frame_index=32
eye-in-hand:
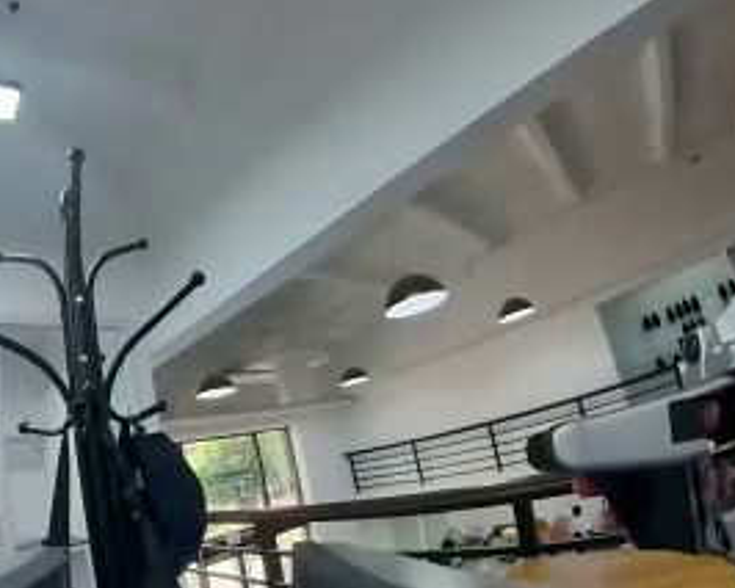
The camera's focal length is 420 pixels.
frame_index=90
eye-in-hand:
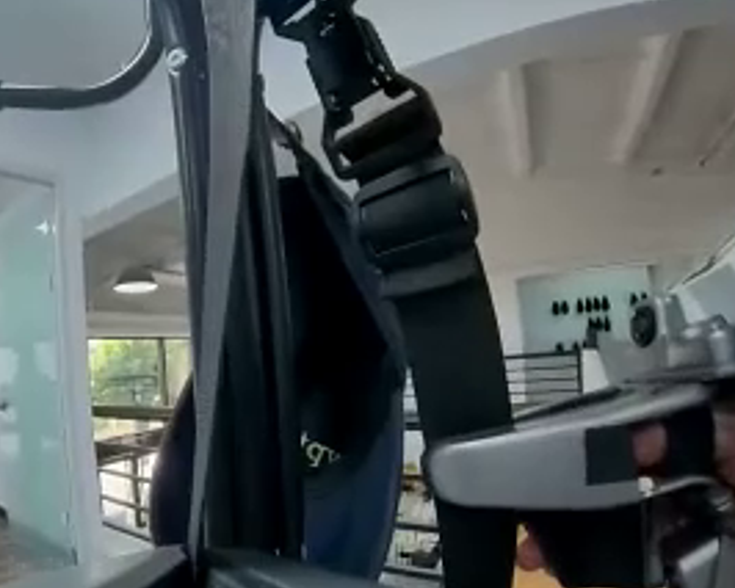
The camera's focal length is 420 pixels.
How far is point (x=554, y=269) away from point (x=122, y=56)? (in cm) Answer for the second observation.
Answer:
667 centimeters
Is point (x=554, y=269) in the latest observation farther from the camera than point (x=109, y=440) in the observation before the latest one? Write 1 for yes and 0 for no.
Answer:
1
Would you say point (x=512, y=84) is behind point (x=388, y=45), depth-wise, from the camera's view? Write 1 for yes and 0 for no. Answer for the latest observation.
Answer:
1
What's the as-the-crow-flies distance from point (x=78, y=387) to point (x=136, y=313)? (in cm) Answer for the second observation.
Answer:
363 centimeters
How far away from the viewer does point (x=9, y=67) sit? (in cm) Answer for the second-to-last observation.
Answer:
173 centimeters
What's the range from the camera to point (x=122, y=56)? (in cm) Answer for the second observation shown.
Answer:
225 centimeters
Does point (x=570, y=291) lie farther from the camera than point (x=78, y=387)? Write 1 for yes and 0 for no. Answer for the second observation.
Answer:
1
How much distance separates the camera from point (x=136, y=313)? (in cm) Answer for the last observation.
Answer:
515 centimeters
